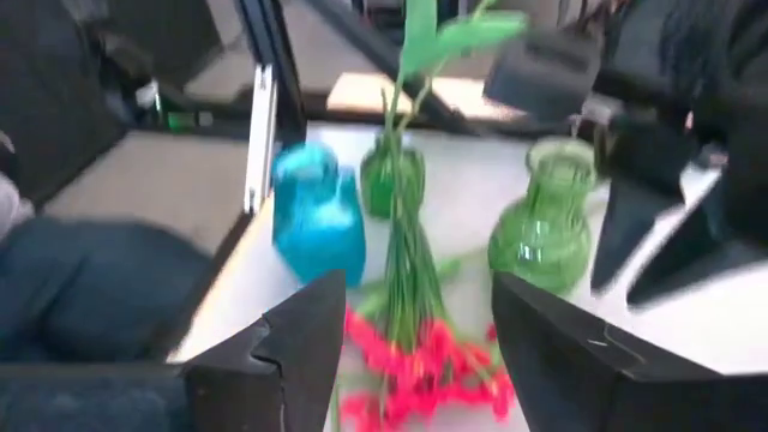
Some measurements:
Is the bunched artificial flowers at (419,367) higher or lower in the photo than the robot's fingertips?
lower

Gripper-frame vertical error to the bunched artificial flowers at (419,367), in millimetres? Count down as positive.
125

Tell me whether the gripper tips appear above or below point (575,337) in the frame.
above

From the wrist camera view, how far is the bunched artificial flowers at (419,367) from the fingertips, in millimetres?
165

